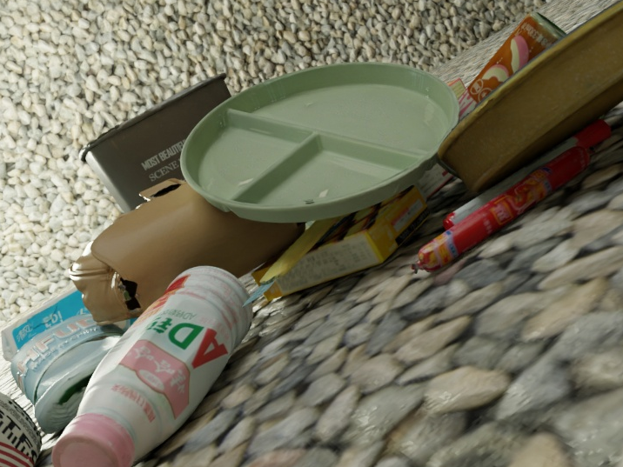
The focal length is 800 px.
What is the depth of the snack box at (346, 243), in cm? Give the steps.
Edges: (277, 280), (424, 217)
Physical size ~ 13.5 cm
Apparent size = sqrt((424 - 277)**2 + (280 - 217)**2) = 160 px
Depth = focal length * physical size / apparent size = 800 * 13.5 / 160 = 67.5 cm
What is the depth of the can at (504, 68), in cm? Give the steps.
Edges: (459, 115), (564, 31)
Physical size ~ 11.5 cm
Apparent size = sqrt((564 - 459)**2 + (115 - 31)**2) = 134 px
Depth = focal length * physical size / apparent size = 800 * 11.5 / 134 = 68.7 cm
